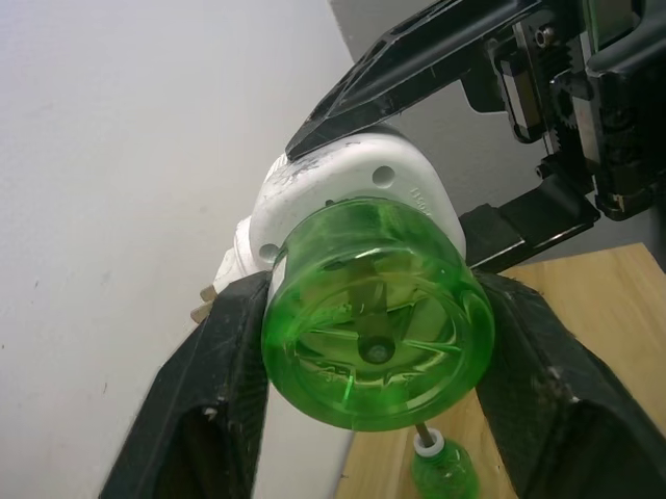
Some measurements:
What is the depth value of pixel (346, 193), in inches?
3.9
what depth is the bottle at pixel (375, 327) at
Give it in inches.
3.0
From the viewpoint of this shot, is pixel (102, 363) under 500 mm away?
yes
